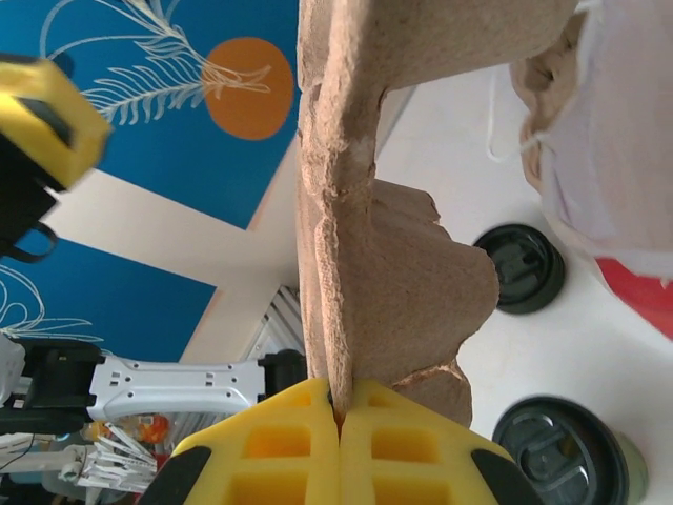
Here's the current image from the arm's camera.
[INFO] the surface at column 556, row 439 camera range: 27.9 cm
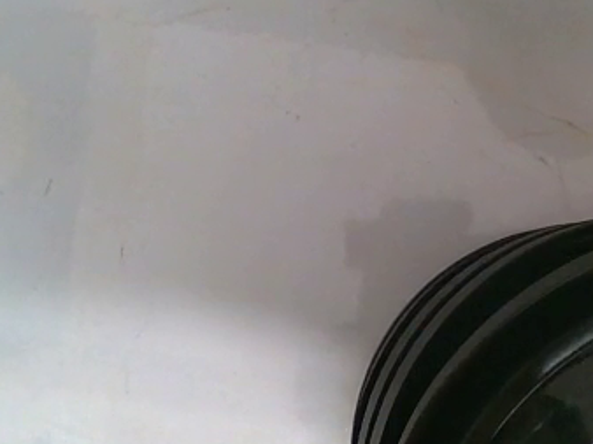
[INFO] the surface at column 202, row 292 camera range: 16.3 cm
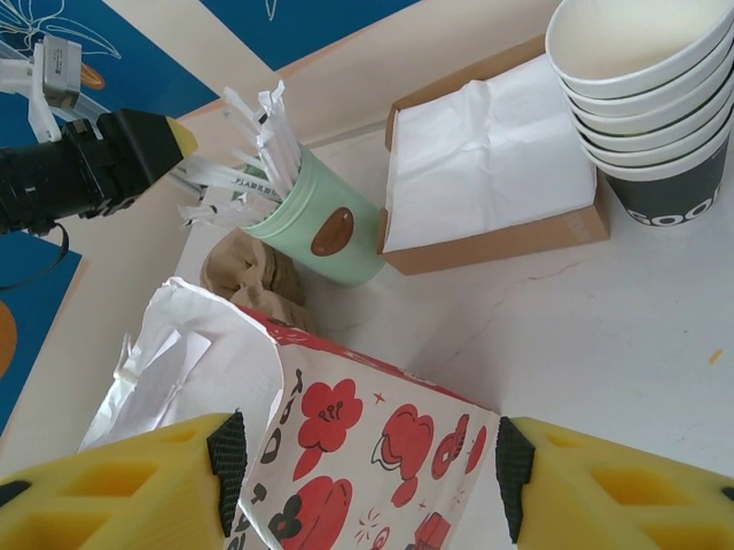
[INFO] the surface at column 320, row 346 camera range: 22.2 cm
